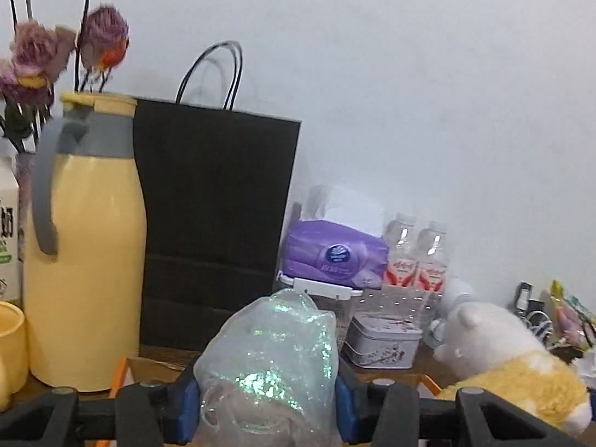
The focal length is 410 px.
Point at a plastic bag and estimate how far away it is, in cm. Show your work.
Location: (267, 374)
Edge pixels: (200, 385), (335, 381)
Size in the image = √((335 − 200)² + (385 − 381)²) = 135 px
True size ≈ 4.2 cm
Distance from the camera = focal length × true size / size in the image = 410 × 4.2 / 135 = 12.8 cm
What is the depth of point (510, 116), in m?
0.657
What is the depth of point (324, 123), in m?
0.614
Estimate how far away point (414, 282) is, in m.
0.660
